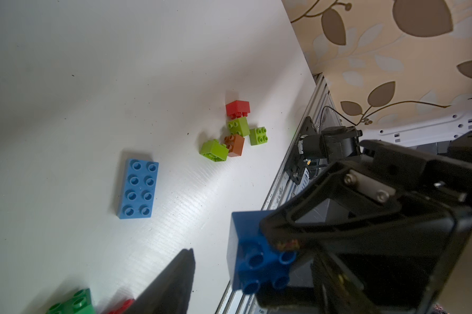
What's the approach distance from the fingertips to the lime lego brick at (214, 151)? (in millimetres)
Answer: 181
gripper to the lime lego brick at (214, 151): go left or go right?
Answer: left
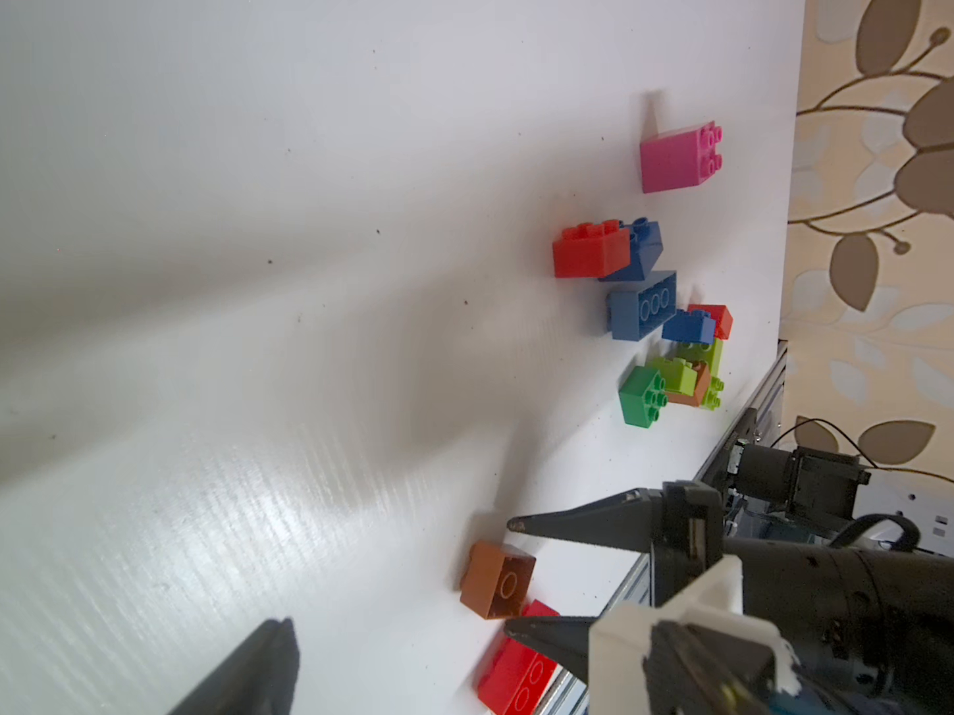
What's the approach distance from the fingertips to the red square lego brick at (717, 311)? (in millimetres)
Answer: 316
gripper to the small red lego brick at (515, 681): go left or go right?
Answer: right
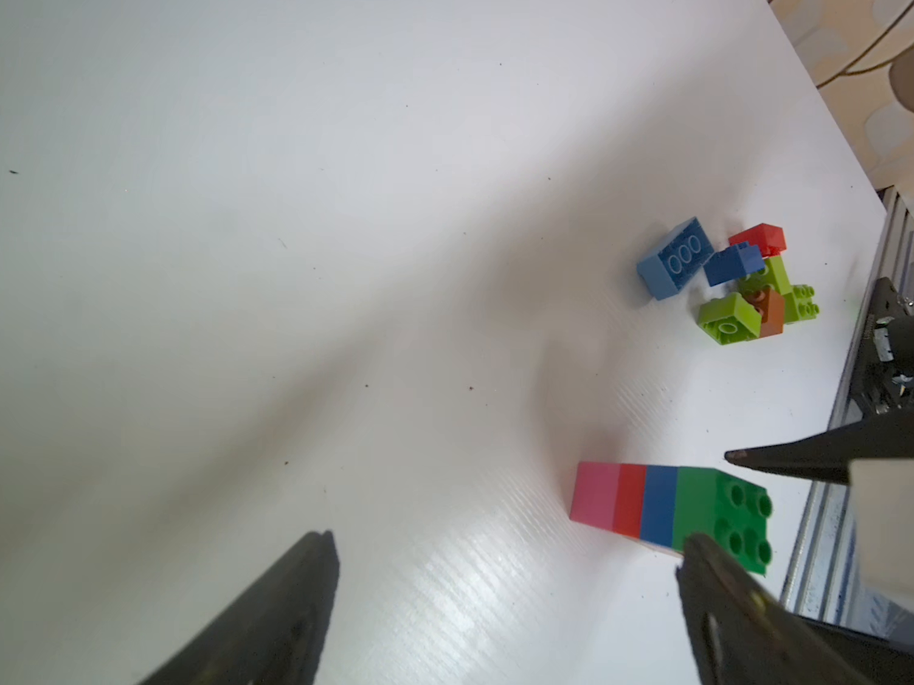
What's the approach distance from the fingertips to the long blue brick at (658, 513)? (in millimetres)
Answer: 61
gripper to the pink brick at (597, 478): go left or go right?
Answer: right
